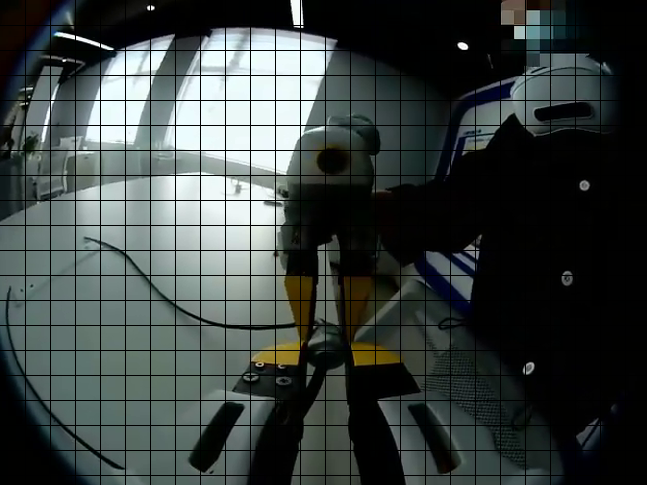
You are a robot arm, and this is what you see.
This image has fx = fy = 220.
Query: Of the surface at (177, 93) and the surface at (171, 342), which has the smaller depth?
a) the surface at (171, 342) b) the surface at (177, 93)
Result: a)
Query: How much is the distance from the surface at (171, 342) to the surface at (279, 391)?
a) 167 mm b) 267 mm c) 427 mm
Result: b)
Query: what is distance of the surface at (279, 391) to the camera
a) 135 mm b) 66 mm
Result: b)
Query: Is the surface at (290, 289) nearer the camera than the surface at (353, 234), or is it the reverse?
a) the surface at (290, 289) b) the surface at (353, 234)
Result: a)
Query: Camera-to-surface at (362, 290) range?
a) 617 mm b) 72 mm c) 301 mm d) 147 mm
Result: d)
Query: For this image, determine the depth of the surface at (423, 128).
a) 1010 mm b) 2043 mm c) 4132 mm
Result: b)
